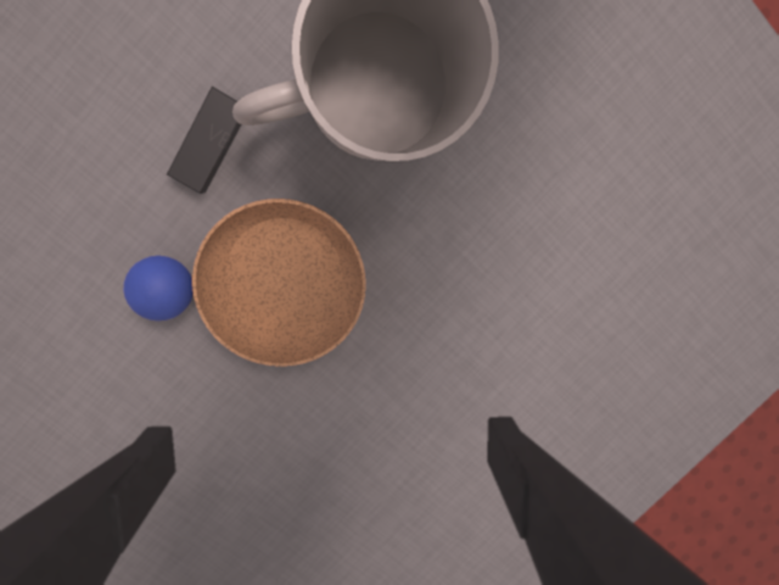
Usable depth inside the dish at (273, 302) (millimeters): 30
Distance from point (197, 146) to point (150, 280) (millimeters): 83
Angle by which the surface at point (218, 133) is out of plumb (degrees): 90
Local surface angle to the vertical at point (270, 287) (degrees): 90
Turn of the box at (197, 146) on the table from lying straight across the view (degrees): 59
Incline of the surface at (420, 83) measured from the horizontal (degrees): 0
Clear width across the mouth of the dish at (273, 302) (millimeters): 98
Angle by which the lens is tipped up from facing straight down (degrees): 14
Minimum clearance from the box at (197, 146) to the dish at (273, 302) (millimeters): 22
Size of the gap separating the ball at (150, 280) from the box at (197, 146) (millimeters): 43
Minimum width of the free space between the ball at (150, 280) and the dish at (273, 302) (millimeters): 5
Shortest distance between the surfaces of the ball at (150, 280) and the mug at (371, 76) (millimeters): 96
